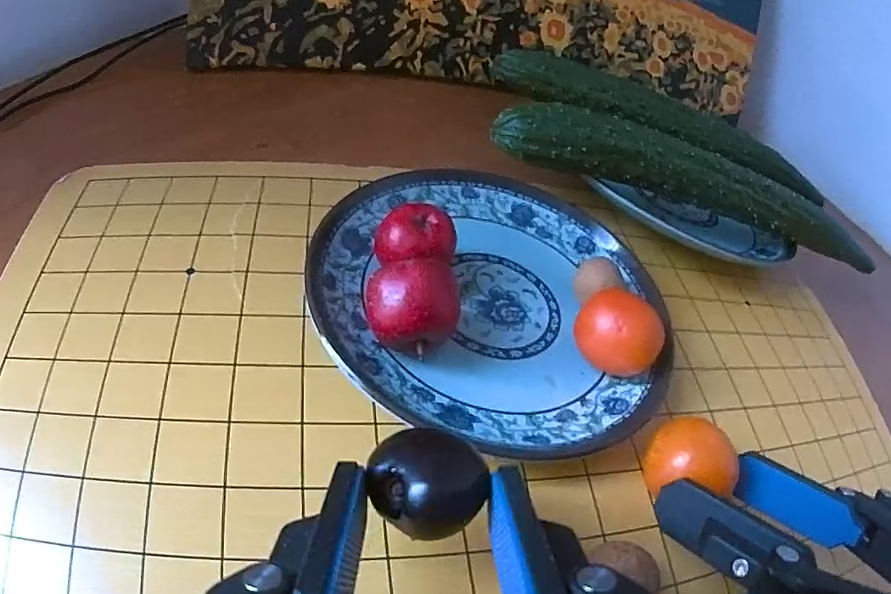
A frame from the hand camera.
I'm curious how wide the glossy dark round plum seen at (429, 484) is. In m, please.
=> Around 0.03 m
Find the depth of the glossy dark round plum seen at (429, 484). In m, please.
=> Around 0.11 m
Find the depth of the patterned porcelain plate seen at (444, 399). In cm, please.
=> Around 17 cm
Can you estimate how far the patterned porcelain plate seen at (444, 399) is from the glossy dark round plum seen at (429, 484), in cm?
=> Around 6 cm
